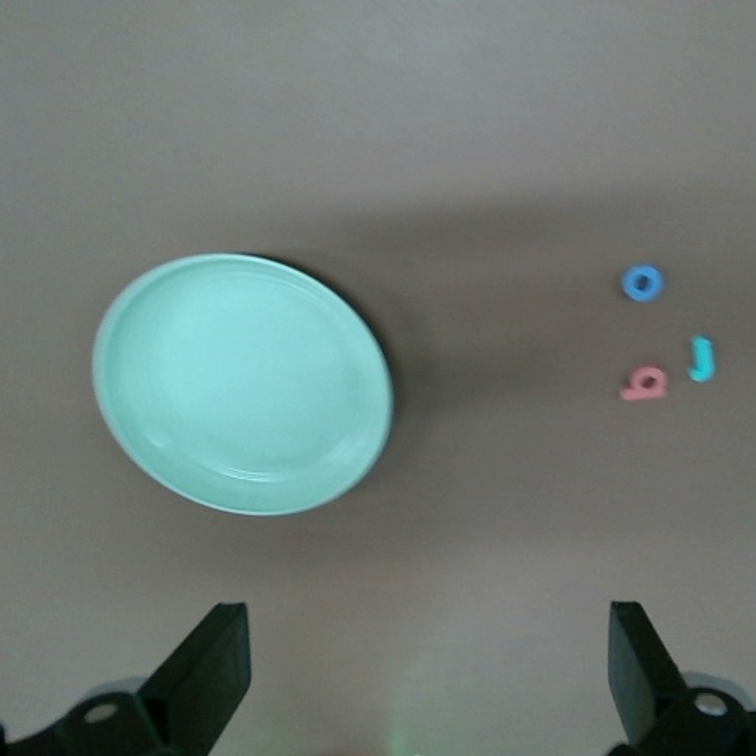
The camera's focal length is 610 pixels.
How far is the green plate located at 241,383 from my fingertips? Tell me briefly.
The green plate located at 241,383 is 0.321 m away.
